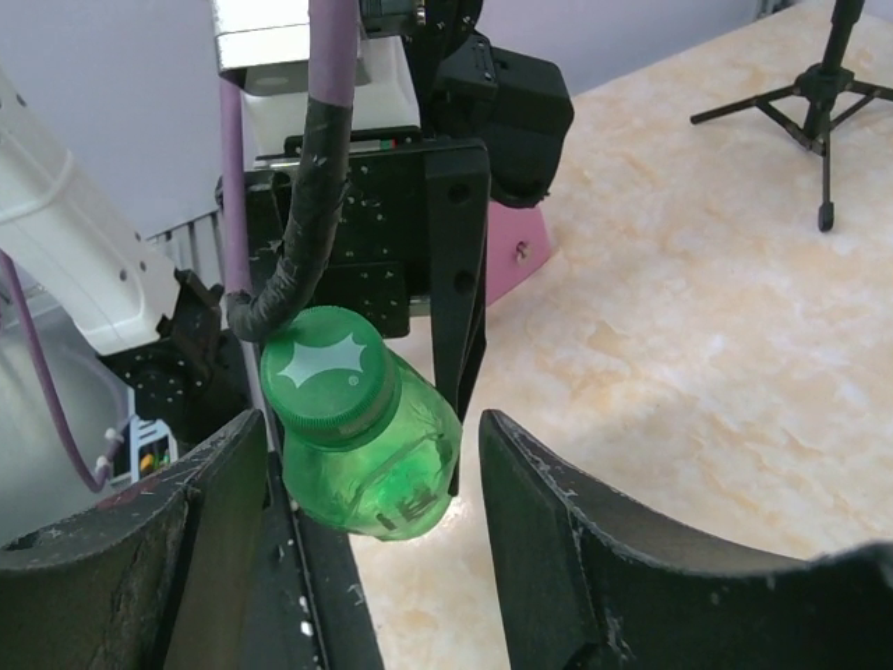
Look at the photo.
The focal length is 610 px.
[request] Tell me which is farther from the gripper's fingertips, the green bottle or the pink block at (518,237).
[reply] The pink block
[request] If you use the dark green cap at (329,376) as a reference, is the pink block at (518,237) on the left or the right in the photo?
[reply] Right
[request] hey, quick one: if someone slid the dark green cap at (329,376) over to the pink block at (518,237), would it be getting closer to the camera or farther from it?
[reply] Farther
[request] With the dark green cap at (329,376) as the fixed target, is the pink block at (518,237) moved down or up in the image?
[reply] Down
